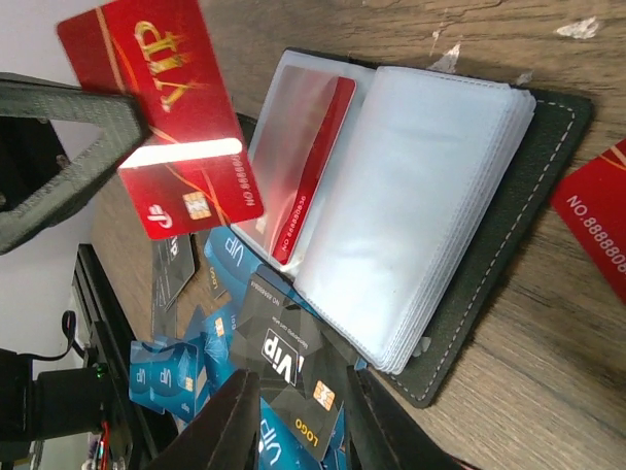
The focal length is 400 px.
Operator: Is 4.4 cm more than the distance from the fingertips to the held card at (162, 113)?
Robot: No.
Operator: After a 8 cm push forward along its pointing axis, is the end effector still shy of the holder at (420, 195)?
Robot: No.
Operator: Up or down, going by the wrist camera, to point the end effector at the holder at (420, 195)? Answer in a sentence.
Robot: As shown by the wrist cam, the gripper reaches the holder at (420, 195) in aim by moving up.
Operator: How much does the wrist need to advance for the fingertips to be even with the dark card at (287, 372) (cm)? Answer in a sentence.
Robot: Measured along the approach axis, the fingertips are short of the dark card at (287, 372) by 7.5 cm.
Operator: Lateral offset, tool tip to the holder at (420, 195) (cm)? Answer in a sentence.
Robot: I need to move sideways to line up with the holder at (420, 195), and the move is 3.8 cm to the right.
